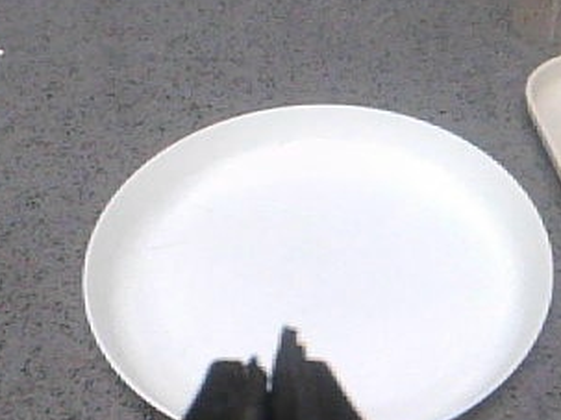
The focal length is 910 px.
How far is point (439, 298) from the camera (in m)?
0.366
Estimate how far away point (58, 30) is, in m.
0.531
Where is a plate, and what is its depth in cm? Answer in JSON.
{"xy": [352, 226], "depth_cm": 39.9}
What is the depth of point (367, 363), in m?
0.346
